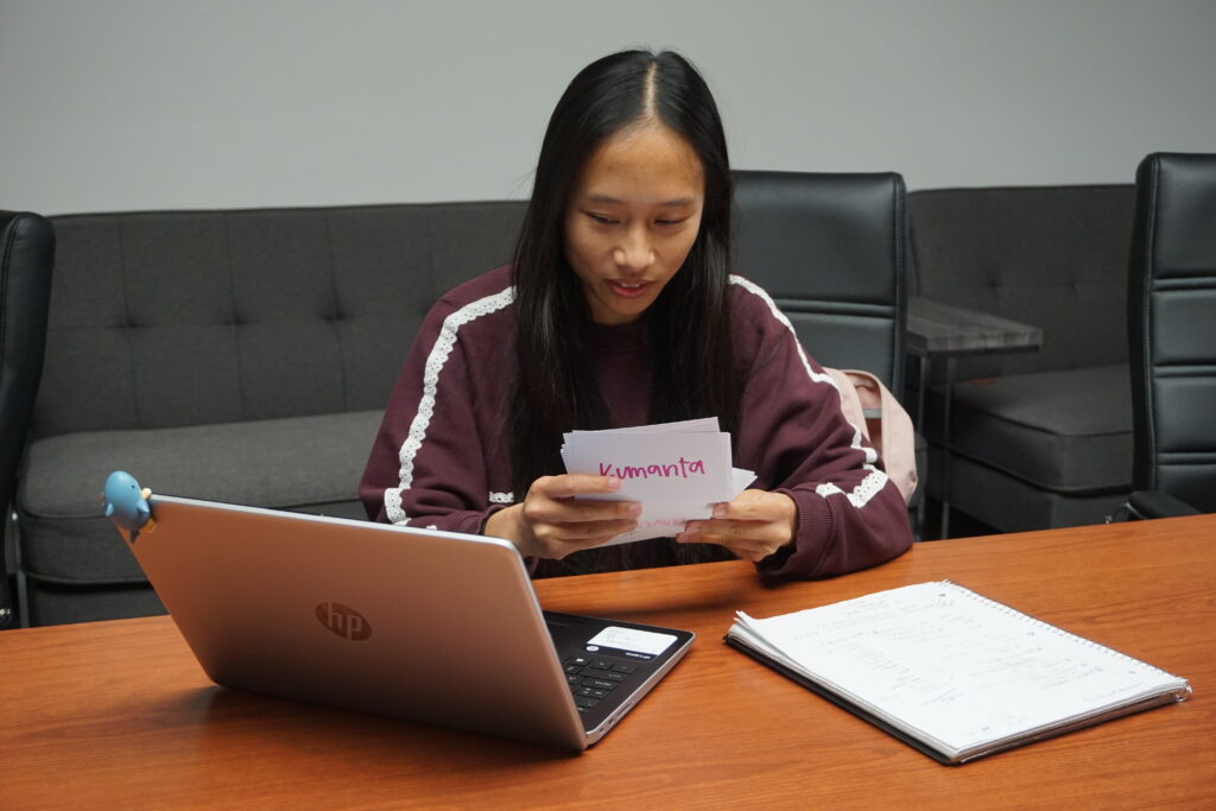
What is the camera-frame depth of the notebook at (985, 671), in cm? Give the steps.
Opposite edges: (726, 636), (1189, 694)
True size across the view: about 37.5 cm
Apparent size = sqrt((1189 - 726)^2 + (694 - 636)^2) = 467 px
Focal length: about 1620 px
Depth = focal length * true size / apparent size = 1620 * 37.5 / 467 = 130.1 cm
